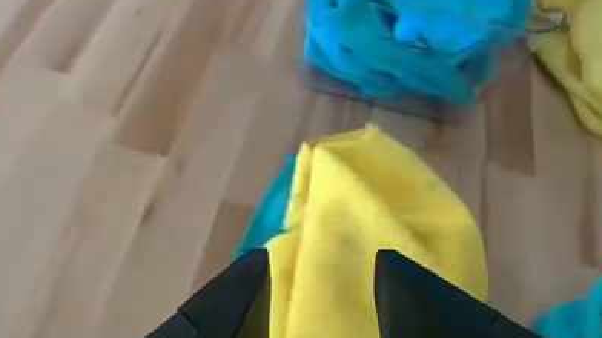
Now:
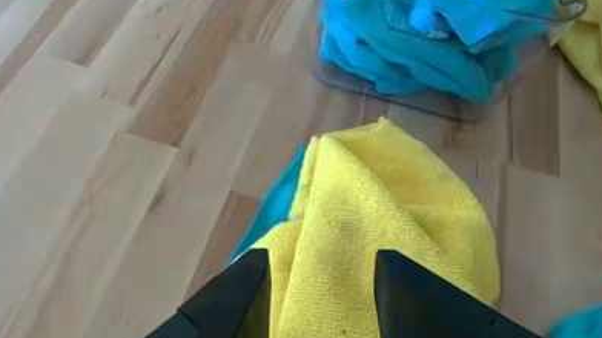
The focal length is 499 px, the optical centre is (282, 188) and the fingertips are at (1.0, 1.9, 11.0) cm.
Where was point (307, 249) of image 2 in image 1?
[308, 263]
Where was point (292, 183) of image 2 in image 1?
[285, 191]
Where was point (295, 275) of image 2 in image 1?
[298, 289]
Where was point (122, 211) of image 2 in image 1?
[114, 224]
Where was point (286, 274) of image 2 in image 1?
[288, 287]
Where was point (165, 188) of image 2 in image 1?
[156, 199]
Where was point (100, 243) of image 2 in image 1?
[95, 257]
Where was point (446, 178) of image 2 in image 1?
[435, 186]
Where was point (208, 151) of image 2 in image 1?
[197, 160]
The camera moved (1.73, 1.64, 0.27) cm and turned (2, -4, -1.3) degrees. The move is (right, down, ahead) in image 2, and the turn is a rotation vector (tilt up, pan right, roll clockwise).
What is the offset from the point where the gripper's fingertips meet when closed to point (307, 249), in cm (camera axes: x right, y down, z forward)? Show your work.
Match in image 1: (308, 263)
Lens distortion: small
Without the rotation = (308, 263) rotated by (-2, 4, 1.3) degrees = (341, 282)
Shift in x = 341 - 307 = 34 px
Pixels from centre = 341 - 282 = 59 px
Depth = (focal length · move right - pixels from centre · move ahead) / shift = (499 · 1.73 - 59 · 0.27) / 34 = (863.27 - 15.93) / 34 = 847.34 / 34 = 24.9 cm
Right of the camera = (x - centre x) · depth / focal length = (307 - 282) · 24.9 / 499 = 1.2 cm
Down from the camera = (y - centre y) · depth / focal length = (249 - 188) · 24.9 / 499 = 3.0 cm
Offset = (right, down, depth) - fingertips = (1.2, 3.0, 24.9) - (1.0, 1.9, 11.0) = (0.2, 1.1, 13.9) cm
Would closing now pinch that exact spot? no
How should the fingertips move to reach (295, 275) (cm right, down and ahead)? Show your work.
Match in image 1: (298, 289)
Lens distortion: small
Without the rotation = (298, 289) rotated by (-2, 4, 1.3) degrees = (331, 309)
Shift in x = 331 - 295 = 36 px
Pixels from centre = 331 - 282 = 49 px
Depth = (focal length · move right - pixels from centre · move ahead) / shift = (499 · 1.73 - 49 · 0.27) / 36 = (863.27 - 13.23) / 36 = 850.04 / 36 = 23.6 cm
Right of the camera = (x - centre x) · depth / focal length = (295 - 282) · 23.6 / 499 = 0.6 cm
Down from the camera = (y - centre y) · depth / focal length = (275 - 188) · 23.6 / 499 = 4.1 cm
Offset = (right, down, depth) - fingertips = (0.6, 4.1, 23.6) - (1.0, 1.9, 11.0) = (-0.4, 2.2, 12.6) cm
Would closing now pinch that exact spot? no
